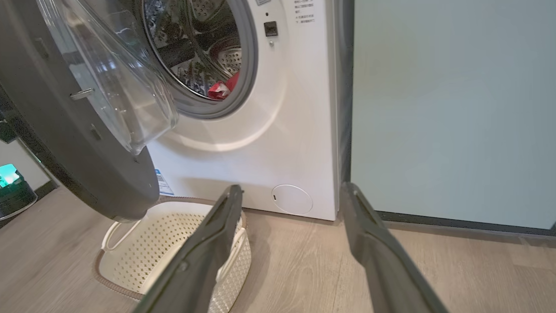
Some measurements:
### Find out if point (250,261) is farther than 0.3 m from the camera
Yes.

### Is point (472,172) or point (243,297) the nearer one?
Of point (472,172) and point (243,297), the one in front from the camera's view is point (472,172).

### In terms of distance from the camera, by what margin does point (430,160) exceed point (285,6)?
Seen from the camera, point (430,160) lies further off than point (285,6) by about 0.086 m.

### Does point (281,273) sit beyond the 0.24 m mark from the camera?
Yes.

### What depth would a depth sensor at the camera report for point (454,228)?
The camera is separated from point (454,228) by 0.590 m.

